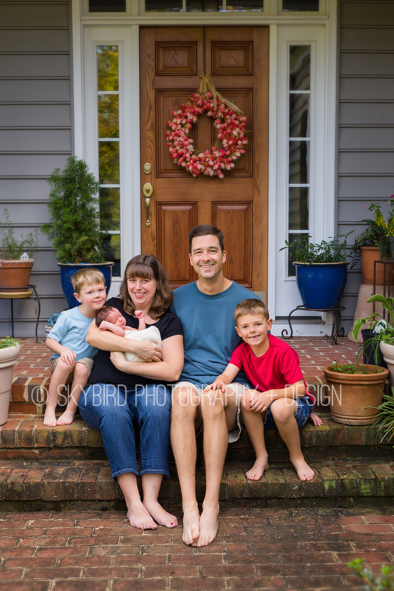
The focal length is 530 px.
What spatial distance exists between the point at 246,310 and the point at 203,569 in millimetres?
1031

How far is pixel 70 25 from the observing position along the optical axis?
3.86 metres

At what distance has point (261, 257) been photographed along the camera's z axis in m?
4.13

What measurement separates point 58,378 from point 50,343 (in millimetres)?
180

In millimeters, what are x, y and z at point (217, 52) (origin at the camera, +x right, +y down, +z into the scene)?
(156, -1834, 3969)

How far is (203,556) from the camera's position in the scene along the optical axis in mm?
1934

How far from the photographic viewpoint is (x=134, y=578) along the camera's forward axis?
5.97 feet

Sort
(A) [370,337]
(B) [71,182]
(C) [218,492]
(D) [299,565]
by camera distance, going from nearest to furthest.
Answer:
(D) [299,565] < (C) [218,492] < (A) [370,337] < (B) [71,182]

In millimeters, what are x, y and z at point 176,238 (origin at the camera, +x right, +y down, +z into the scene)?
(-155, -445, 4082)

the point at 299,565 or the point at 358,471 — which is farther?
the point at 358,471

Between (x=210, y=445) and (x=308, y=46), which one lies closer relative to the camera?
(x=210, y=445)

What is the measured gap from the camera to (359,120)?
13.1 ft

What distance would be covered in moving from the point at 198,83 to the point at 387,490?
3055mm

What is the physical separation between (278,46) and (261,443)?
120 inches

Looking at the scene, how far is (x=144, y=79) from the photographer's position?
397 centimetres

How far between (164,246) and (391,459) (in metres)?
2.28

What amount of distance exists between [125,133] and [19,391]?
7.18 feet

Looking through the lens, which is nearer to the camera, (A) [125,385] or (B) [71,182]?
(A) [125,385]

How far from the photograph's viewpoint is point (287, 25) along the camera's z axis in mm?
3979

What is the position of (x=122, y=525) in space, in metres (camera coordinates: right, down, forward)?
(-0.31, 0.94, 2.16)

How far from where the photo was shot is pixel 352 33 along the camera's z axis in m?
3.93

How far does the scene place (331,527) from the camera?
7.06 ft

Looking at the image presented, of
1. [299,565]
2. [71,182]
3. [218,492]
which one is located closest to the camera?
[299,565]
